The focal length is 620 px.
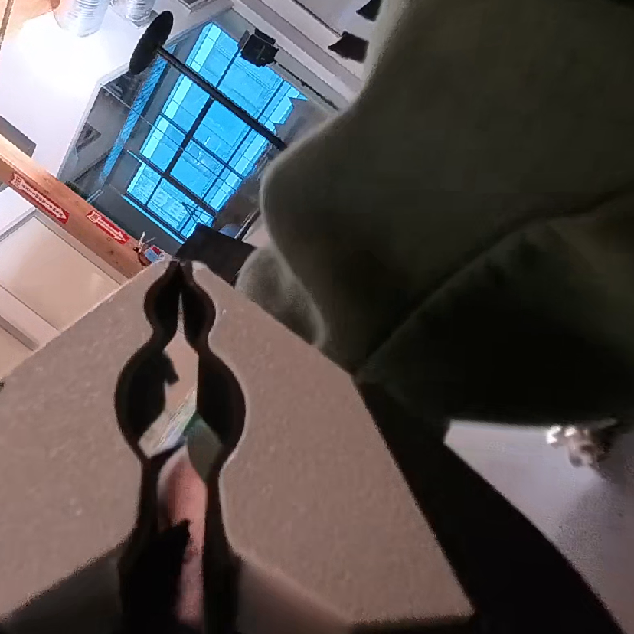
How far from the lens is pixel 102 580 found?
0.212 feet

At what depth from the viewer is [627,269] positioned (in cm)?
15.8

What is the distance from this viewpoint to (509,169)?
159 millimetres

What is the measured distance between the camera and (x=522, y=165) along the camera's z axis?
6.23 inches

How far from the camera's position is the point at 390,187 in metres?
0.169

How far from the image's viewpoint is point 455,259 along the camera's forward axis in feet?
0.552

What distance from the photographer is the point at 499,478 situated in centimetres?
27.7

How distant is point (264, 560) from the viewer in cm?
6.9

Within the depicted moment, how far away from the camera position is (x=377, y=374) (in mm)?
184
